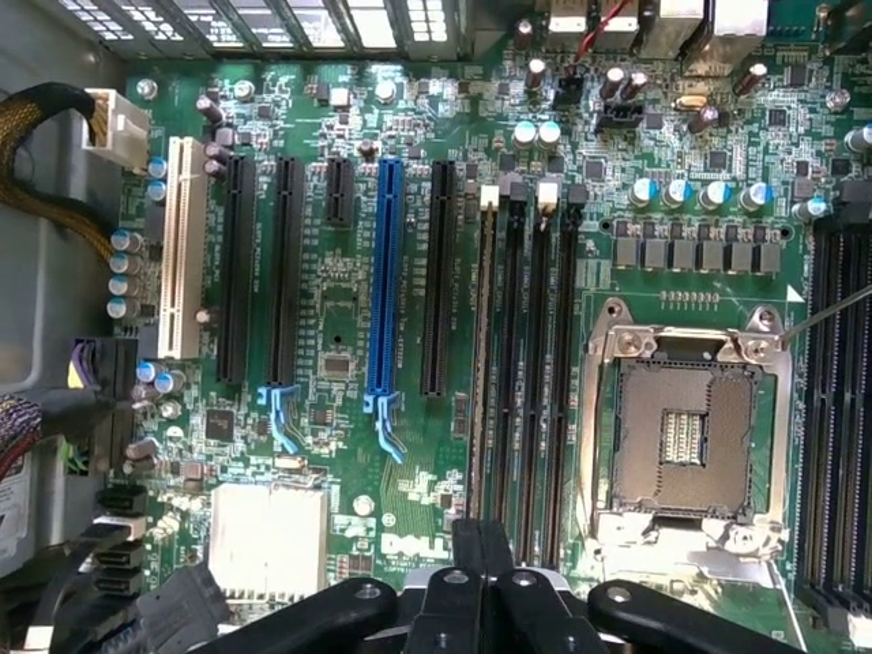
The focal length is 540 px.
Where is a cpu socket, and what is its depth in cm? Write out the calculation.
Position in the image: (686, 436)
Edge pixels: (679, 565), (690, 328)
Span in the image = √((690 − 679)² + (565 − 328)²) = 237 px
Physical span ≈ 8.8 cm
Distance from the camera = focal length × physical span ÷ span in the image = 540 × 8.8 ÷ 237 = 20.1 cm
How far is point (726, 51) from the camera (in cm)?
18.5
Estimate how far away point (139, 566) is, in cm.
22.2
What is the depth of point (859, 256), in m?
0.195
